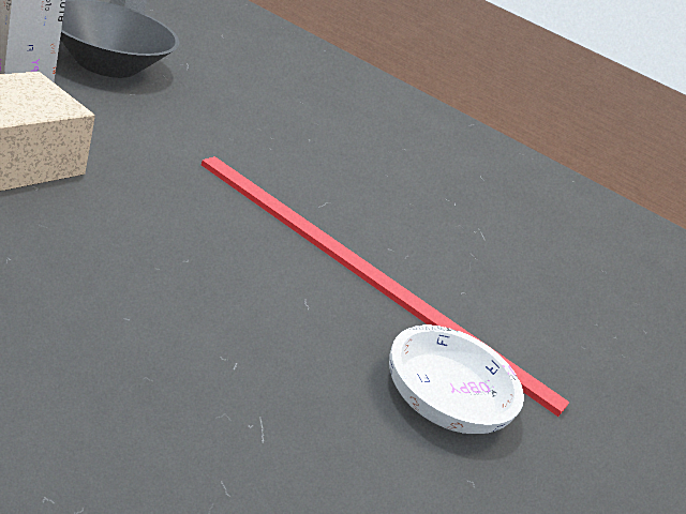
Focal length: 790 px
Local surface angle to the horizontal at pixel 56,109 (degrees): 0
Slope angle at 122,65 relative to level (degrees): 49
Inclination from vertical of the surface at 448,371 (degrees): 90
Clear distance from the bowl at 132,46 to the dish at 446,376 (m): 0.29
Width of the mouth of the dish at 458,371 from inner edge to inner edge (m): 0.06
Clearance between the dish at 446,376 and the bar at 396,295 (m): 0.01
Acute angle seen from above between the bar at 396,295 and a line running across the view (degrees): 37
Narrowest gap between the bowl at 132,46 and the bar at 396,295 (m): 0.10
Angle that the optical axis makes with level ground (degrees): 31
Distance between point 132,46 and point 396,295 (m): 0.31
